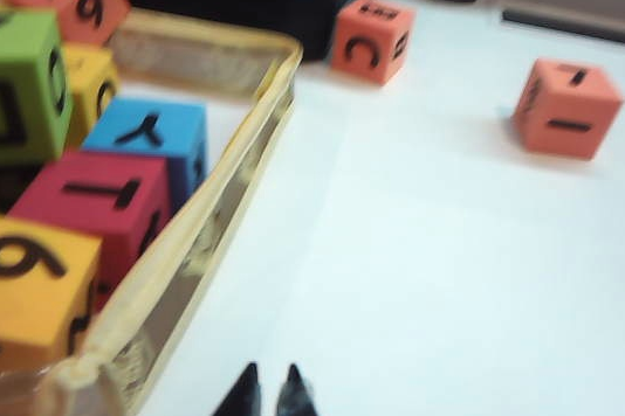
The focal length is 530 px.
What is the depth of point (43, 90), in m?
0.23
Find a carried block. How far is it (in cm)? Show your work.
Position in the image: (569, 103)
Edge pixels: (550, 152), (585, 65)
Size in the image = √((585 - 550)² + (152 - 65)²) = 94 px
True size ≈ 6.9 cm
Distance from the camera = focal length × true size / size in the image = 530 × 6.9 / 94 = 38.9 cm
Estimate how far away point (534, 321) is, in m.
0.27
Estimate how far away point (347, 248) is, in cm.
29.2
